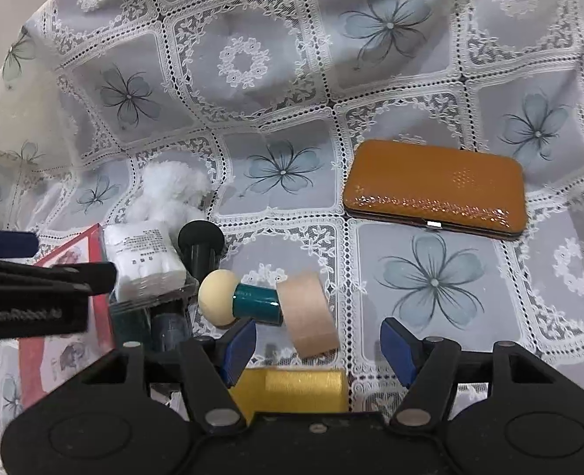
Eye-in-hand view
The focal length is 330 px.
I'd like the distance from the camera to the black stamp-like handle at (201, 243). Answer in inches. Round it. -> 9in.
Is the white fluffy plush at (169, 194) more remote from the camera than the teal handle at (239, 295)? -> Yes.
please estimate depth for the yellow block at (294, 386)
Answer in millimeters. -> 156mm.
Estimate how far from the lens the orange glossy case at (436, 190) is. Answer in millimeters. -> 239mm.
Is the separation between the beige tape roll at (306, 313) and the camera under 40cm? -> Yes.
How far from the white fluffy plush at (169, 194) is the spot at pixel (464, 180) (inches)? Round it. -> 10in.
